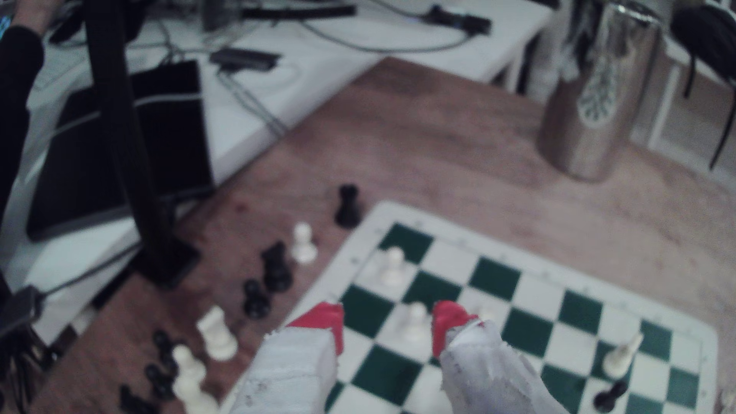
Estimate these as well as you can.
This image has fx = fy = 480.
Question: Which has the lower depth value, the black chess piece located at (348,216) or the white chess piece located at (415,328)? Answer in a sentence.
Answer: Weighing the black chess piece located at (348,216) against the white chess piece located at (415,328) for camera distance, the nearer is the white chess piece.

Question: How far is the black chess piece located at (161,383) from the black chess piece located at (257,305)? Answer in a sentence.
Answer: The Euclidean distance from the black chess piece located at (161,383) to the black chess piece located at (257,305) measures 8 cm.

